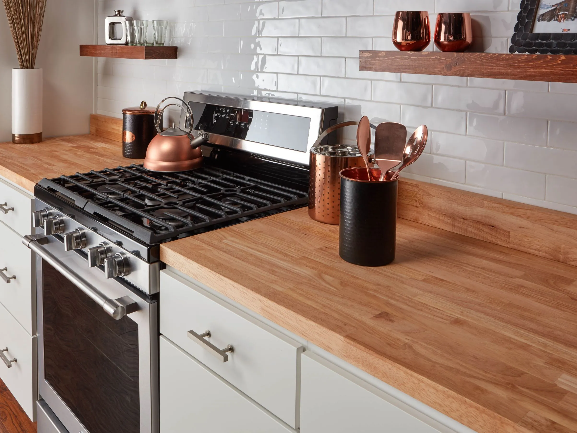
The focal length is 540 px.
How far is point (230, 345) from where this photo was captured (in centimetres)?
114

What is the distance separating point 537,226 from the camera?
1.31 meters

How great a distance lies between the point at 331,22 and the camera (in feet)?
5.83

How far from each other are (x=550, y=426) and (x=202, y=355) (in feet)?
2.49

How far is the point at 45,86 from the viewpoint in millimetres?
2852

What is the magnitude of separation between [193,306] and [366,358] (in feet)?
1.63

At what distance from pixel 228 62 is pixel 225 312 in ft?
4.53

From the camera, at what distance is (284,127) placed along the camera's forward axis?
1.88m

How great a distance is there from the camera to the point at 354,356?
882 mm

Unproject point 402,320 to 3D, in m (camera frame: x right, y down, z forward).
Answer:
(0.20, 0.19, 0.95)

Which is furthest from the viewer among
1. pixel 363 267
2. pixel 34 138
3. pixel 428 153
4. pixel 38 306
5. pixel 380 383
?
pixel 34 138

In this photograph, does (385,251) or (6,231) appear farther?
(6,231)

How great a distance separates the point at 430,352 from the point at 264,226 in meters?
0.72

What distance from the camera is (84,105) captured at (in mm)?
3025

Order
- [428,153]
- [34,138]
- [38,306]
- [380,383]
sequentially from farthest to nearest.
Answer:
[34,138] > [38,306] > [428,153] > [380,383]

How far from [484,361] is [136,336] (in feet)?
3.00

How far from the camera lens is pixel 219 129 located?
217 cm

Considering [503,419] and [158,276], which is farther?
[158,276]

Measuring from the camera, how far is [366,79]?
1.71 meters

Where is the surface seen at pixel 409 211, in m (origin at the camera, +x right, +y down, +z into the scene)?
(0.36, -0.01, 1.58)

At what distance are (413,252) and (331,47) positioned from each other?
824 millimetres

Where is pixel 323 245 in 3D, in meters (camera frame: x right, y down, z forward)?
(0.09, 0.07, 1.34)

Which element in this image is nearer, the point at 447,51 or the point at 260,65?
the point at 447,51
